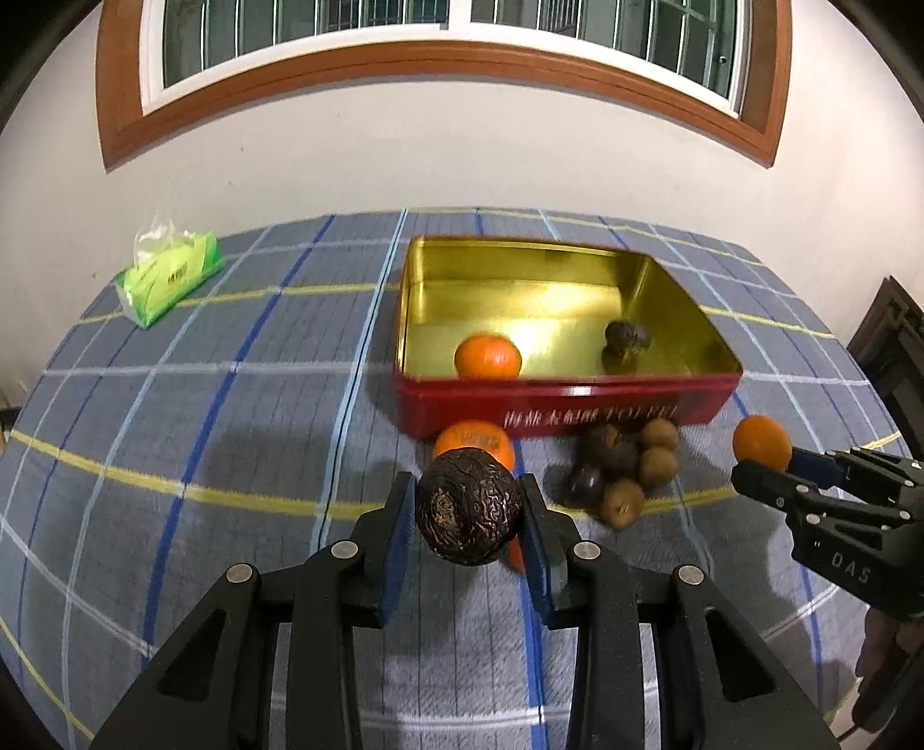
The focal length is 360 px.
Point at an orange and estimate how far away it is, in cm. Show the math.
Position in the image: (485, 355)
Endpoints: (454, 355), (520, 355)
Size in the image = 520 − 454 = 66 px
Physical size ≈ 4.1 cm
Distance from the camera = focal length × physical size / size in the image = 360 × 4.1 / 66 = 22.4 cm
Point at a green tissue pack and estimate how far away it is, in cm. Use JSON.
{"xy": [171, 264], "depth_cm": 28.2}
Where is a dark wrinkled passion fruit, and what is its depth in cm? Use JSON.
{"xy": [466, 503], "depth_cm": 9.9}
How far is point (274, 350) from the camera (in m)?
0.255
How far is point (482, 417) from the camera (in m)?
0.192
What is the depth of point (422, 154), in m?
0.519
